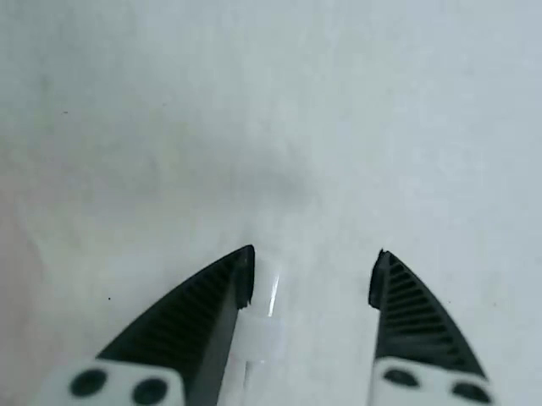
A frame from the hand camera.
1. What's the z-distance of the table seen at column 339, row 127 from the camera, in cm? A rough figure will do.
16
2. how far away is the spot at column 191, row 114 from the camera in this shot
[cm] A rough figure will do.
16
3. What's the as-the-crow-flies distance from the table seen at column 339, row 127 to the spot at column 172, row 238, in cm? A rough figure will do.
9
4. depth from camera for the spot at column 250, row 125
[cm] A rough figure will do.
16
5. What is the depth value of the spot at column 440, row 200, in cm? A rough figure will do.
17
